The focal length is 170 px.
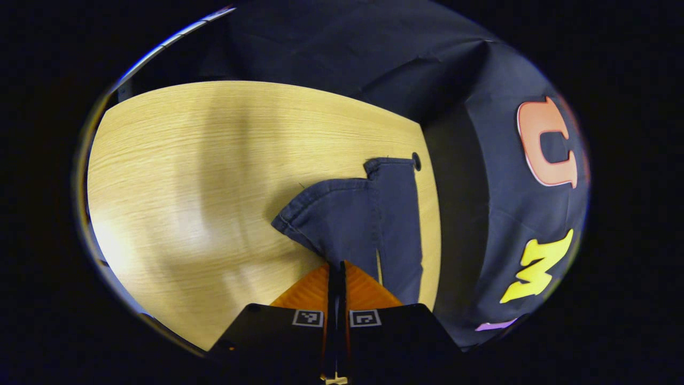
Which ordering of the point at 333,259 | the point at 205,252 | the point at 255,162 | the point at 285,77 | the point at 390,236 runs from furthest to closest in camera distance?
the point at 285,77 → the point at 390,236 → the point at 333,259 → the point at 255,162 → the point at 205,252

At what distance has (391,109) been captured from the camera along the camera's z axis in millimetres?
558

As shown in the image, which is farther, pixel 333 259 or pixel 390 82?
pixel 390 82

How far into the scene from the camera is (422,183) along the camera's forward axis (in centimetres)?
43.0

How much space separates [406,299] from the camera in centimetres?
33.2

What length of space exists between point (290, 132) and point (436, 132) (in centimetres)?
48.1

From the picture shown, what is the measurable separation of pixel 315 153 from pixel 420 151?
1.200 ft

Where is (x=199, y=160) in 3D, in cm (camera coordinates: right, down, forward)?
(-13.5, -3.8, 11.6)

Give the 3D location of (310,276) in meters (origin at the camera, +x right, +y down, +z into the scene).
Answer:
(-0.024, 0.071, 0.118)

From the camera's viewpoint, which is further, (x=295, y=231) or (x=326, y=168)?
(x=326, y=168)

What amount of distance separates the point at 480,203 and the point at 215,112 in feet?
2.025

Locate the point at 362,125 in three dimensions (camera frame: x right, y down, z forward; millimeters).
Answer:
(35, -139, 274)

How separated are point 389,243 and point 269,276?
0.218 metres

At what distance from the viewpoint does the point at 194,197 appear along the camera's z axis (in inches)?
4.43

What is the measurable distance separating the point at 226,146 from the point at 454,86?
0.621m

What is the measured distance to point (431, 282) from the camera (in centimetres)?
47.7

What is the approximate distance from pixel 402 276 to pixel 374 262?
0.126 meters

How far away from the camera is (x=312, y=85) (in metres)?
0.497

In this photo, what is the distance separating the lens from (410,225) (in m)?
0.350

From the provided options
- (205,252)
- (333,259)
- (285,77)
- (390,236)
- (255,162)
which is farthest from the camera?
(285,77)

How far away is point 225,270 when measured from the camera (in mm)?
123

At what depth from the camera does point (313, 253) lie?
19.3 centimetres
